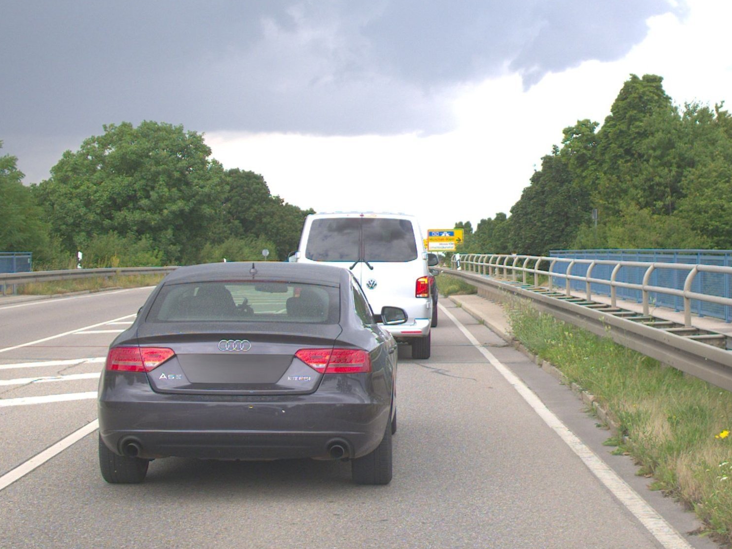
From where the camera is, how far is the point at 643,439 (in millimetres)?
12522

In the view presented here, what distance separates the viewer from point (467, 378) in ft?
63.8

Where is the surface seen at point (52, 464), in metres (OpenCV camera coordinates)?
(-2.15, 1.30, 11.57)

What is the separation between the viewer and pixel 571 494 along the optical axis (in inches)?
410

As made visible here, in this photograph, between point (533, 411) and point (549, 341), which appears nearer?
point (533, 411)

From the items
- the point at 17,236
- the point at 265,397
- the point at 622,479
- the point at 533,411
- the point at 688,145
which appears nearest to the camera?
the point at 265,397

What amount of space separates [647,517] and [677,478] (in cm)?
91

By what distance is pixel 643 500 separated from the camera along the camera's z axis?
10098 mm

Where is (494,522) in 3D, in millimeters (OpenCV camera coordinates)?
(713, 1366, 9305)

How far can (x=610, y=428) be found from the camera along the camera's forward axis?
1394cm

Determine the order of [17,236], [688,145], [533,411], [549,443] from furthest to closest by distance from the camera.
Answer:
[688,145]
[17,236]
[533,411]
[549,443]

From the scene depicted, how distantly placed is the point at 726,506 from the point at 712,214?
4573 centimetres

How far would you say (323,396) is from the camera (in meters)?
9.62

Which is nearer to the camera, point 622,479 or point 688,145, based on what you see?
point 622,479

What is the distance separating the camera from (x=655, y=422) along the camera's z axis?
41.3 feet

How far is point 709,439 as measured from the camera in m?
10.9

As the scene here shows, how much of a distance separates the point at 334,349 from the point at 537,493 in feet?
5.55

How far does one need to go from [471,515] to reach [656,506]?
1180 millimetres

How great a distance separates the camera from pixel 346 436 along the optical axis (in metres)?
9.64

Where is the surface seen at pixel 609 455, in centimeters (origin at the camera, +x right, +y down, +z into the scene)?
(179, 132, 1234)

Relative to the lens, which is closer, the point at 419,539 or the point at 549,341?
the point at 419,539

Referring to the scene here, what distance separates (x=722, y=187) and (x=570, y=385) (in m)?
36.8

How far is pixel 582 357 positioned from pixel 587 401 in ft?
7.12
